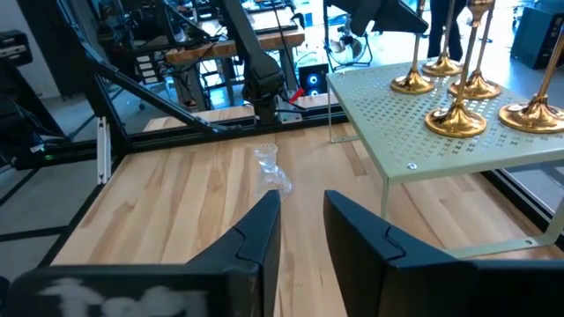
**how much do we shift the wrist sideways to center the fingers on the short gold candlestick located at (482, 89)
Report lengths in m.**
Right 0.270 metres.

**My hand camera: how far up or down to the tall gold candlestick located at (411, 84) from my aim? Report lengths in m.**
Up 0.005 metres.

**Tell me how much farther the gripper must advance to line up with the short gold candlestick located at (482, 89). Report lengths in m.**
0.307 metres.

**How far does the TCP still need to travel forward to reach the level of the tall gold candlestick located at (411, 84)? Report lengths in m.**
0.368 metres.

